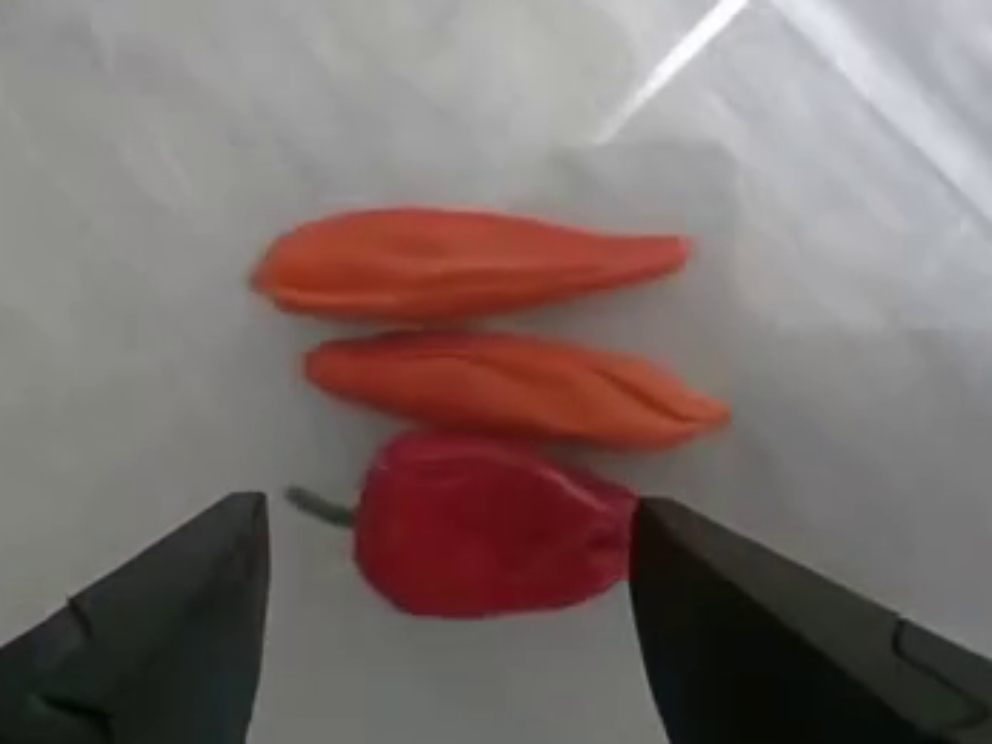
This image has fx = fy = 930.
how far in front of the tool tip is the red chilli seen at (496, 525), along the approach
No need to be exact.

1 centimeter

